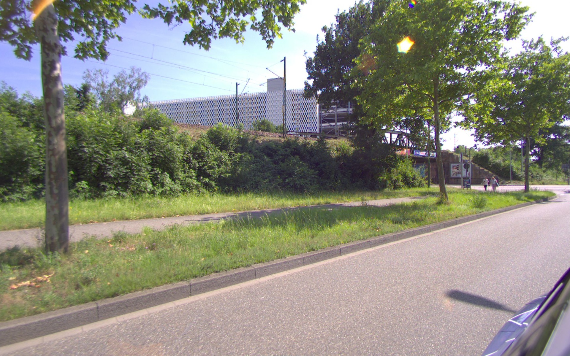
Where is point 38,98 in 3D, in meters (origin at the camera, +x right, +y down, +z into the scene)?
(-13.32, -4.04, 16.17)

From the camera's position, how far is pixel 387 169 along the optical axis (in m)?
32.1

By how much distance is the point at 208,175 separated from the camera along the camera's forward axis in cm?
1838

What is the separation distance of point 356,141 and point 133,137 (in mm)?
18317

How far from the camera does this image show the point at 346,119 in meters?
29.8

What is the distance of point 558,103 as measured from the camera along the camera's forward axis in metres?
22.2

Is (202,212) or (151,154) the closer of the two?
(202,212)

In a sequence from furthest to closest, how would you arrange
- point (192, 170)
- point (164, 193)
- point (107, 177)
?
point (192, 170), point (164, 193), point (107, 177)

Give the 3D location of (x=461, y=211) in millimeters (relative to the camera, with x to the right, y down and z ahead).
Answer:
(6756, 1313, 11048)

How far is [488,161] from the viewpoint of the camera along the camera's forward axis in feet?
193

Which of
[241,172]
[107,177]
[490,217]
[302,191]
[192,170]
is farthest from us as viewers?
[302,191]

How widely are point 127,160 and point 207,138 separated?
6.33 metres

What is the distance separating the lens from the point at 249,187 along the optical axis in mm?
19343

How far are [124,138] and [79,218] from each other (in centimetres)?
681

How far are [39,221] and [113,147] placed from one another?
6.81 m

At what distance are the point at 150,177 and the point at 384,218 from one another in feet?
37.2

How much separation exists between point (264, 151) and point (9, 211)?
55.0 feet

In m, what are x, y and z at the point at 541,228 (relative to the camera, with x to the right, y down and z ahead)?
(7.52, 1.49, 8.51)

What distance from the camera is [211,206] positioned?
12.2m

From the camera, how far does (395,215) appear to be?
9.87m

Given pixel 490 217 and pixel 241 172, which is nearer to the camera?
pixel 490 217

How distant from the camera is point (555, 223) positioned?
31.2 feet

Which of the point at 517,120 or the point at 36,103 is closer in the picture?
the point at 36,103
